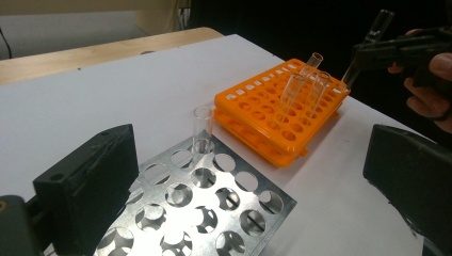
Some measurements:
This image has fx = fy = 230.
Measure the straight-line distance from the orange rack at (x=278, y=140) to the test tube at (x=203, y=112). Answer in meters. 0.121
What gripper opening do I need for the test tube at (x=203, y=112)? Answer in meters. 0.015
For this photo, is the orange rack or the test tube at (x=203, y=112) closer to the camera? test tube
